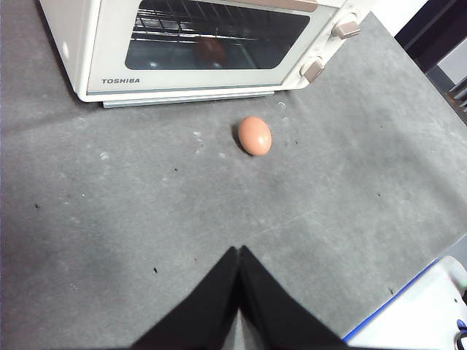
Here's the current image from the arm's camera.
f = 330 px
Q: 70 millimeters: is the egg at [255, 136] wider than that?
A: No
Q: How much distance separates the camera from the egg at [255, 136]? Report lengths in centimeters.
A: About 44.6 centimeters
